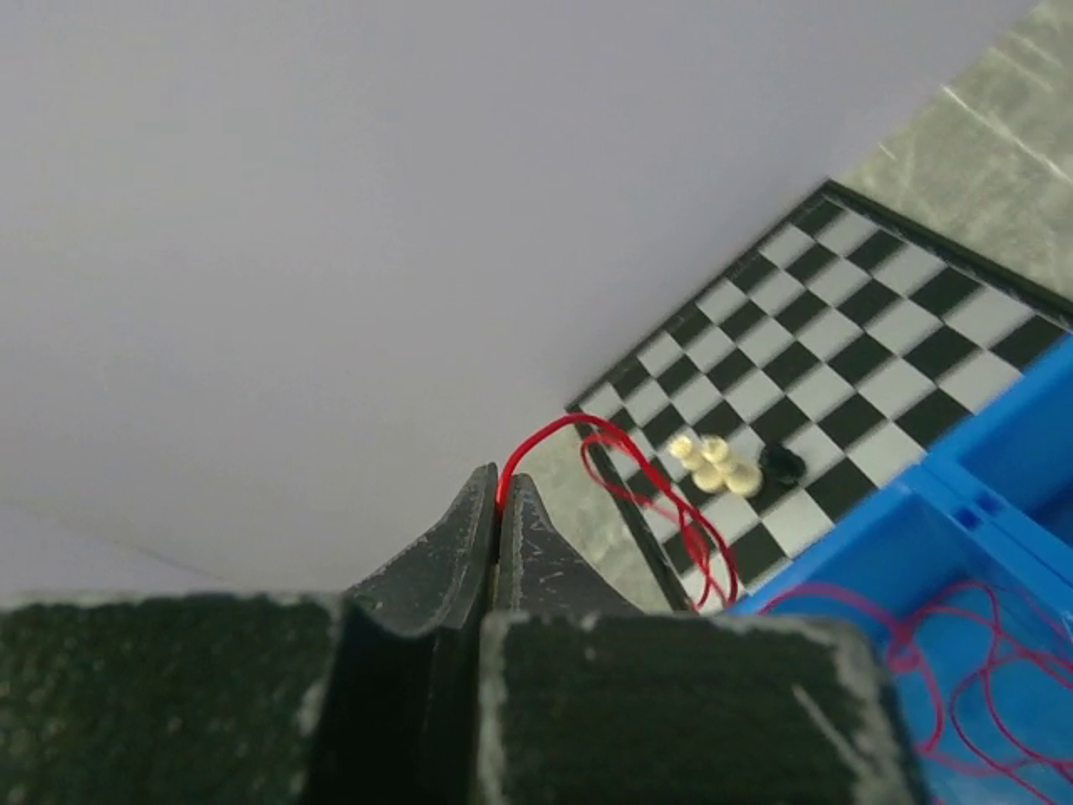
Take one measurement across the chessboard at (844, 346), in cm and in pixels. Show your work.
Physical span ≈ 26.5 cm
Opposite edges: (680, 490), (960, 246)
Span in the image = √((960 − 680)² + (490 − 246)²) = 371 px
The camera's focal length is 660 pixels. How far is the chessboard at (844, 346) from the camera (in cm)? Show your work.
Depth = focal length × physical span / span in the image = 660 × 26.5 / 371 = 47.1 cm
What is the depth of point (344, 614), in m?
0.038
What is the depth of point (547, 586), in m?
0.083
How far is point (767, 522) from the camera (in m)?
0.449
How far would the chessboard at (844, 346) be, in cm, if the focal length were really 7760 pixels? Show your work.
Depth = focal length × physical span / span in the image = 7760 × 26.5 / 371 = 554.3 cm
